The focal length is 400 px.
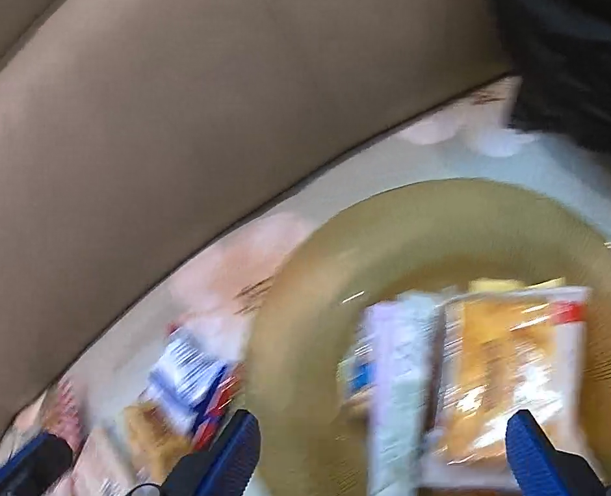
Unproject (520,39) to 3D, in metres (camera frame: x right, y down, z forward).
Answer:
(0.161, -0.179, 0.261)

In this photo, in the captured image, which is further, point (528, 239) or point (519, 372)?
point (528, 239)

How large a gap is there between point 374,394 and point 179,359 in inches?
7.79

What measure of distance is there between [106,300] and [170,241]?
11.4 centimetres

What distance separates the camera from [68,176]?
0.35m

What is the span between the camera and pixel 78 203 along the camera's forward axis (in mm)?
368

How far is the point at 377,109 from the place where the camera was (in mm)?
413

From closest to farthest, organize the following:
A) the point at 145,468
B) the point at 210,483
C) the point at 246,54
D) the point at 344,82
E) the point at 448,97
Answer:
the point at 210,483
the point at 145,468
the point at 246,54
the point at 344,82
the point at 448,97

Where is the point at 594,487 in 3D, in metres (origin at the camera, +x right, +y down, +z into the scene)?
(0.060, 0.049, 0.057)

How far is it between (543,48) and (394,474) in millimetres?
316

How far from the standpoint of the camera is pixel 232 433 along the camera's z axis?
0.10m

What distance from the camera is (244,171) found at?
1.358 ft

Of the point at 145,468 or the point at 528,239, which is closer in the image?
the point at 528,239

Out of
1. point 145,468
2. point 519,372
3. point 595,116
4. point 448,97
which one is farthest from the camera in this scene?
point 448,97

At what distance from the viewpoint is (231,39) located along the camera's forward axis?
0.33 metres

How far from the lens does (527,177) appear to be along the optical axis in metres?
0.33

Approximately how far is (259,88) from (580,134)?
0.28 meters

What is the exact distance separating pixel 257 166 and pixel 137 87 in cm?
15.2

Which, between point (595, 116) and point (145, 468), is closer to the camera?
point (595, 116)

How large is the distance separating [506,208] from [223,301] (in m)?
0.28

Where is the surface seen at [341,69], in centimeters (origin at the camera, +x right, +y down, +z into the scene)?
(2.9, -17.9, 37.4)

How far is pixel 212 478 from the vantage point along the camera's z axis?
0.262 ft

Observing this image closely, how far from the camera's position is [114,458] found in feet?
1.11
